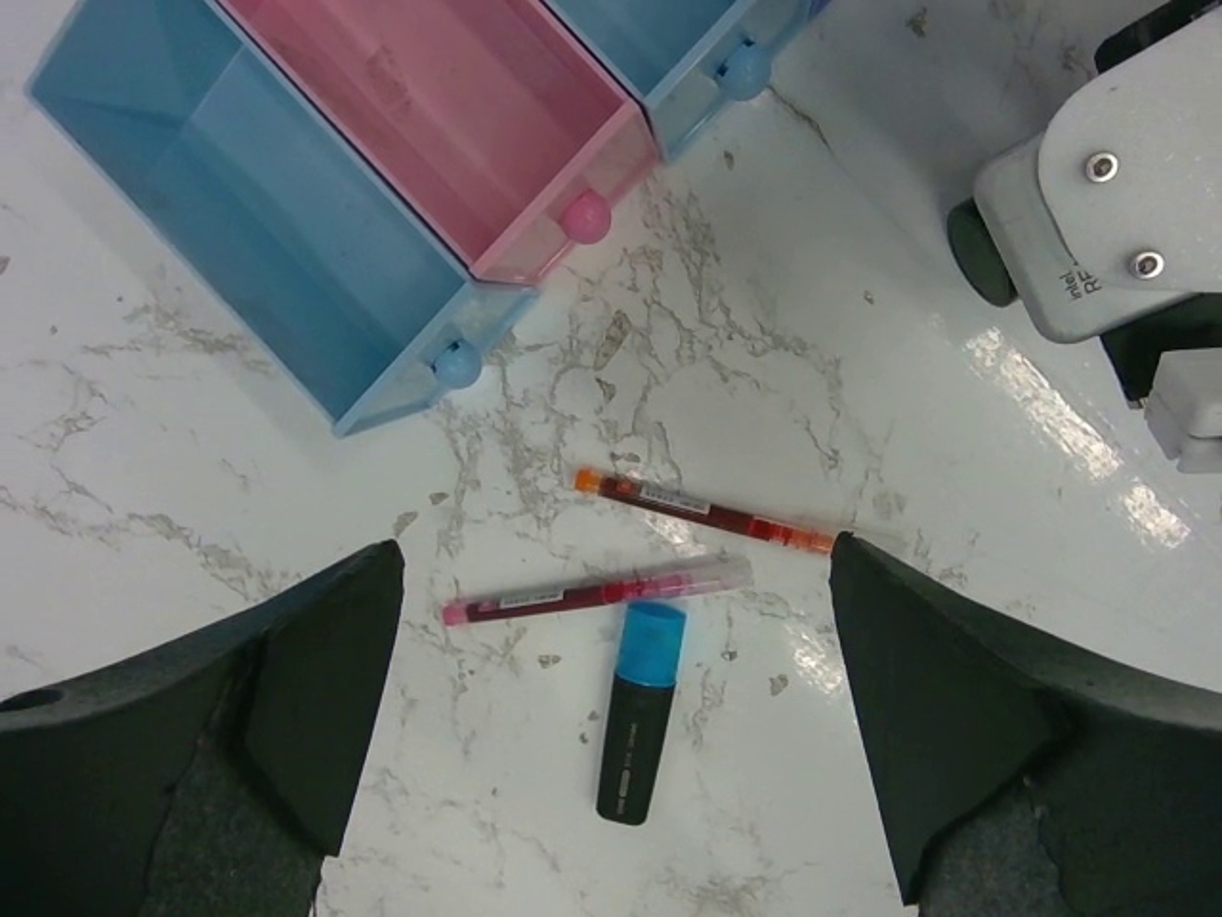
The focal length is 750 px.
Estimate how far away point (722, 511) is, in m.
0.32
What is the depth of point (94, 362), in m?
0.35
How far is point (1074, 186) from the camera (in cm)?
13.7
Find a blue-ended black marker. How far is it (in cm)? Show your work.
Pixel: (646, 669)
Edge pixels: (610, 707), (666, 718)
Size in the image = √((666 − 610)² + (718 − 707)²) = 57 px
True size ≈ 2.5 cm
Depth = focal length × true size ÷ size in the image = 750 × 2.5 ÷ 57 = 32.9 cm
